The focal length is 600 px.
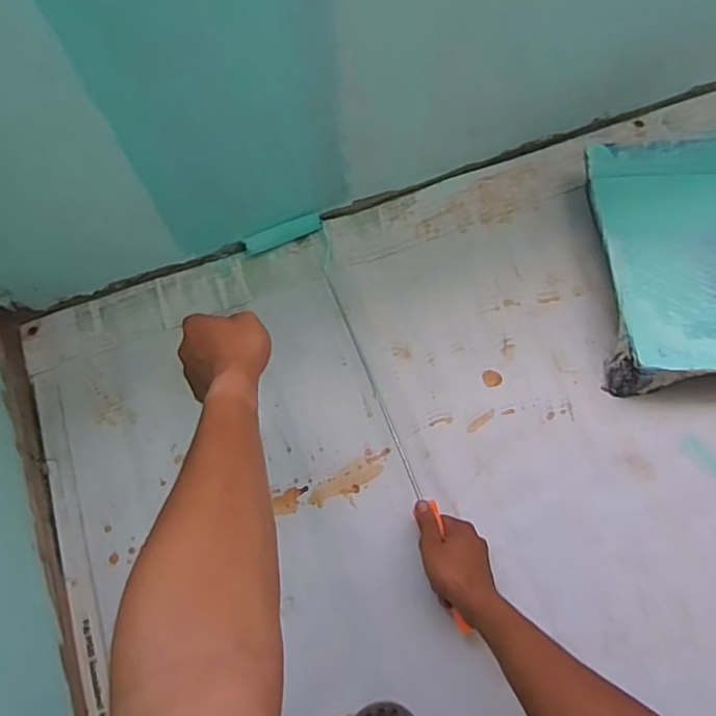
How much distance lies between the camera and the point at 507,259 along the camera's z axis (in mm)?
819

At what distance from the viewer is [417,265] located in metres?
0.807

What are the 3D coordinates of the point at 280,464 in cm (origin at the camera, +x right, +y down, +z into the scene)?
(-9.2, 12.7, 72.0)

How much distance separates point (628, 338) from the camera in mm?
707

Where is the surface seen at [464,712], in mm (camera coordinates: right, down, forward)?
(109, 361, 616)

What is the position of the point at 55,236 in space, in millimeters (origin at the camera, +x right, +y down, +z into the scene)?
(-362, -145, 724)

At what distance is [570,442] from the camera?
717mm

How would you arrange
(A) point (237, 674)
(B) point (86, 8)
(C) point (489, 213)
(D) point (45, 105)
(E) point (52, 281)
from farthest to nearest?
1. (C) point (489, 213)
2. (E) point (52, 281)
3. (D) point (45, 105)
4. (B) point (86, 8)
5. (A) point (237, 674)

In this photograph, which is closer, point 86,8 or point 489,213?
point 86,8

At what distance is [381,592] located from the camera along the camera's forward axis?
2.186ft

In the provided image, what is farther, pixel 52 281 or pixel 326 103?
pixel 52 281

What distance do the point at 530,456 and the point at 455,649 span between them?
0.754ft

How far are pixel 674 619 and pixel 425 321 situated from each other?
432 millimetres

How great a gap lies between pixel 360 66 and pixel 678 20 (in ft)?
1.483

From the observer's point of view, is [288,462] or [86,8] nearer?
[86,8]

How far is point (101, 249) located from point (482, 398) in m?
0.513

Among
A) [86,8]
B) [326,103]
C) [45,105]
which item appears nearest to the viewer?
[86,8]

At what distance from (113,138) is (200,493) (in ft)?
1.414

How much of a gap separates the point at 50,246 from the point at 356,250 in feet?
1.263

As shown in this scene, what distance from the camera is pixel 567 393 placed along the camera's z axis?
2.433 ft

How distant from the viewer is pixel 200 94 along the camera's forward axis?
0.604m

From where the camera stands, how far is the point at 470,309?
0.790 m

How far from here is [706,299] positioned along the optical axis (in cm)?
75.7
